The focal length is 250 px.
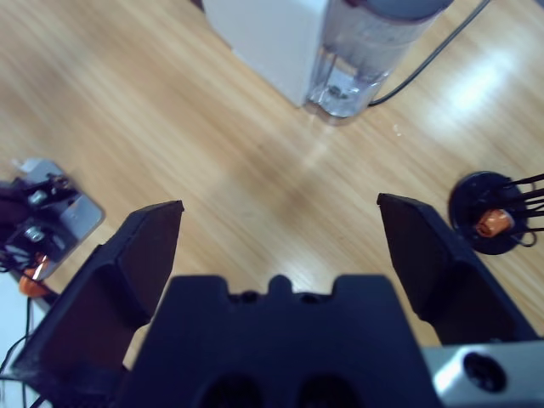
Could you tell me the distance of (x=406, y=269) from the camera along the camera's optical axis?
0.313ft

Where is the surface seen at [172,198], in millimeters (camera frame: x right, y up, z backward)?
(-136, 22, -321)

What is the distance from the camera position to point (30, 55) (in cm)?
33.6

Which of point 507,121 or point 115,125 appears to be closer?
point 115,125

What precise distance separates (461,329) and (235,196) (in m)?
0.281

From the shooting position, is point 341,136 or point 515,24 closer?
point 341,136

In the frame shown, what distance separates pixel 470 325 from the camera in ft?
0.226

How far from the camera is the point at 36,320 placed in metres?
0.296

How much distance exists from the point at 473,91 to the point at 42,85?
603mm

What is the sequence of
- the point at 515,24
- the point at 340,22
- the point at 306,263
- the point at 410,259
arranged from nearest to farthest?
the point at 410,259, the point at 340,22, the point at 306,263, the point at 515,24

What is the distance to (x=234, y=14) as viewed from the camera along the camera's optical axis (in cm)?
28.1

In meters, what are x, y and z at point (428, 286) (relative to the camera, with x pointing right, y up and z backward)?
(0.048, -0.023, -0.081)

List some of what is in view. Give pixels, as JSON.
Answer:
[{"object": "black wire capsule holder", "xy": [493, 217]}]

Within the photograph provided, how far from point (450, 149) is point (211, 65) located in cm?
34.8

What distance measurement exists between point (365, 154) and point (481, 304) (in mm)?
302

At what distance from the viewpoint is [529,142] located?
13.84 inches

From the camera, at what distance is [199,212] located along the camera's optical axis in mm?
321

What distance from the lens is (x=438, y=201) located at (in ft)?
1.106
